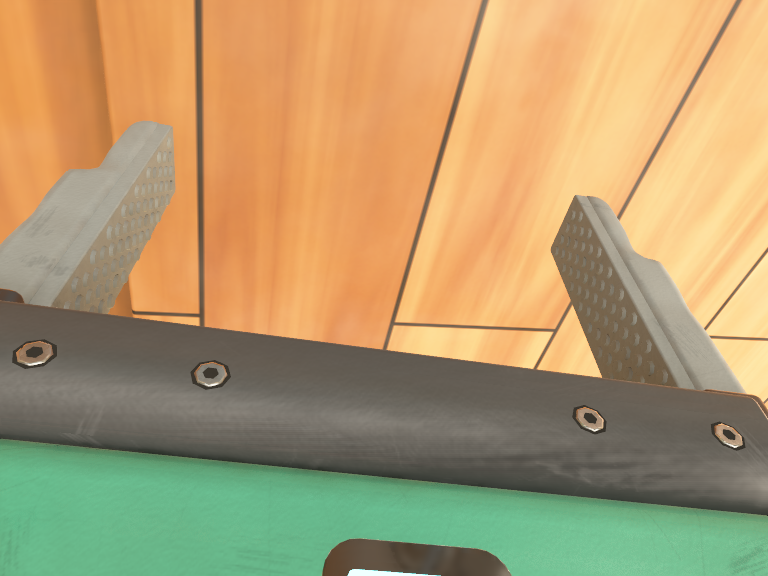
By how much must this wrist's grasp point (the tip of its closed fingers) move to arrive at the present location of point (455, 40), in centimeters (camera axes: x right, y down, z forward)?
(2.6, -5.7, 3.3)

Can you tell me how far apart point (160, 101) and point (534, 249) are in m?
0.167

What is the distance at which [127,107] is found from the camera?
0.195 metres

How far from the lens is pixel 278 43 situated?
18.8 centimetres

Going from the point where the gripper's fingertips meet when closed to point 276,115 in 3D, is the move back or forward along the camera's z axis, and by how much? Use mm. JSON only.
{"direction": "forward", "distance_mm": 41}

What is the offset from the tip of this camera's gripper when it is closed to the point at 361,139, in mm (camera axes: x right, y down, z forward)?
(-6, -28, 52)

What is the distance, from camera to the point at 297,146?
21.3 cm

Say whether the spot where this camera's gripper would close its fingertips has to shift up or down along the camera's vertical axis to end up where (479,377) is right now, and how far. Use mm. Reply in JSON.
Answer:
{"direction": "down", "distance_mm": 40}

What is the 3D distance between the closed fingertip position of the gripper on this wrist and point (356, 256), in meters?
0.091

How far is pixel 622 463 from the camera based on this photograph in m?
0.073

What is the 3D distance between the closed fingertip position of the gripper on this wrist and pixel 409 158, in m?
0.066

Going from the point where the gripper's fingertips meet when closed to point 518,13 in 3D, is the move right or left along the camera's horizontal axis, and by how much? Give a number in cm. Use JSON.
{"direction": "right", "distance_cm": 4.7}

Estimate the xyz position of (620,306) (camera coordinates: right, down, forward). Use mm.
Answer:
(54, 4, 131)

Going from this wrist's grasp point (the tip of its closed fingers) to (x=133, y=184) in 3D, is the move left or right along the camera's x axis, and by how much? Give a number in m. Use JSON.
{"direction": "left", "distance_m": 0.053}

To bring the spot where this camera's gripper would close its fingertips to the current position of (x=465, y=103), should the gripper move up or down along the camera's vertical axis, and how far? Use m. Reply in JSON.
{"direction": "up", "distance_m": 0.041}

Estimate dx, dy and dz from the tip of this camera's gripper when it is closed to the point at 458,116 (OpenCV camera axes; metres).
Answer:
(0.030, -0.037, 0.051)

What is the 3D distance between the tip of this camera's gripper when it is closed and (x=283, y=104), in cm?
6.4

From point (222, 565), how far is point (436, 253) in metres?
0.211

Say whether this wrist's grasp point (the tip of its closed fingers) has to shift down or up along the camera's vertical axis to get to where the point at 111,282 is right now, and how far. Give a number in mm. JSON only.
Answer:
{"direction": "down", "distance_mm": 26}

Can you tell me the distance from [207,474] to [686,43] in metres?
0.223
